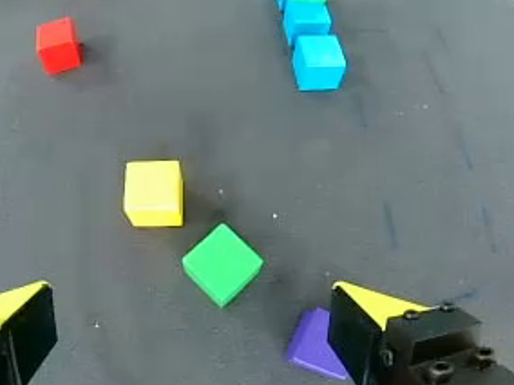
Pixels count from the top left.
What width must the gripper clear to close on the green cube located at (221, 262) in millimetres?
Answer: about 33 mm
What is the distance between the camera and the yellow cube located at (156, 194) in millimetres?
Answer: about 207 mm
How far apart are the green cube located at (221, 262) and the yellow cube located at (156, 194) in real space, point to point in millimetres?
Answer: about 52 mm
